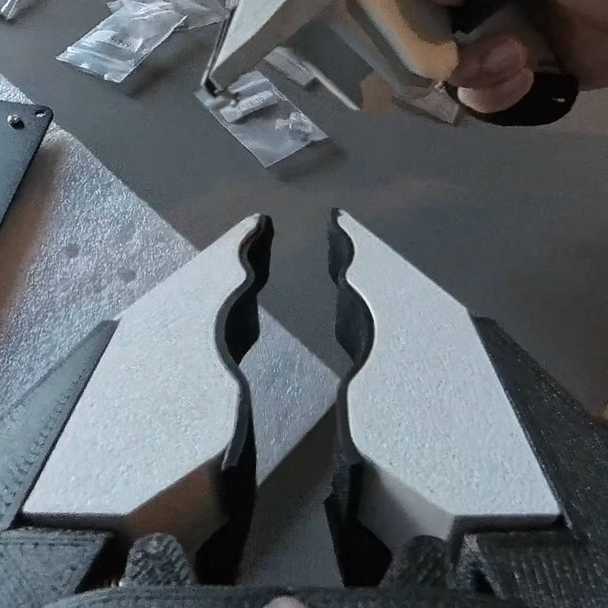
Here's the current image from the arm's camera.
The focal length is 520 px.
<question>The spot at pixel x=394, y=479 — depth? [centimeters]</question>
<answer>7.0 centimeters</answer>
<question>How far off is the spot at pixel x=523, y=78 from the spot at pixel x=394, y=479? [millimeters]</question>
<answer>180 millimeters</answer>
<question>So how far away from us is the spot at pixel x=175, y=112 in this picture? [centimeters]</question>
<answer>25.2 centimeters</answer>
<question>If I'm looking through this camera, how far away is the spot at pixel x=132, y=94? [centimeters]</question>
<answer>25.4 centimeters</answer>
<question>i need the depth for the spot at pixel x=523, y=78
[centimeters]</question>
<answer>19.4 centimeters</answer>
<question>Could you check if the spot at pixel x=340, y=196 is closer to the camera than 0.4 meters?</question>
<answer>yes</answer>
